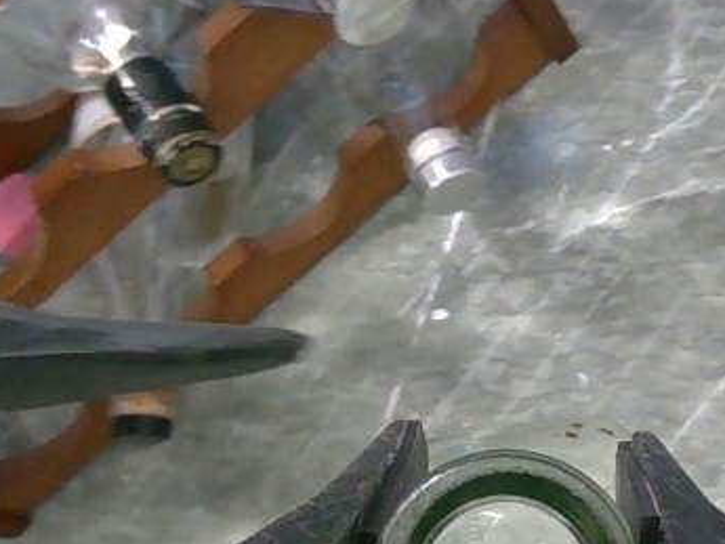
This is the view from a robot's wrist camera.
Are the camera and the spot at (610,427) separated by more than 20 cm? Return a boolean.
True
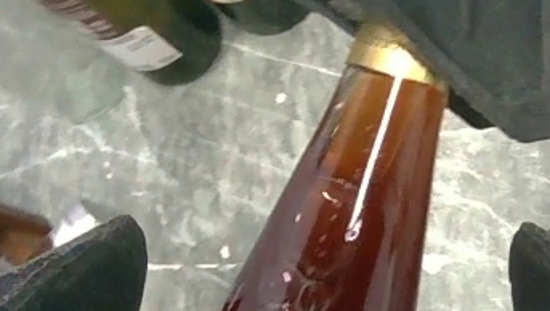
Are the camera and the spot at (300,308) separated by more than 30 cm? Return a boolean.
False
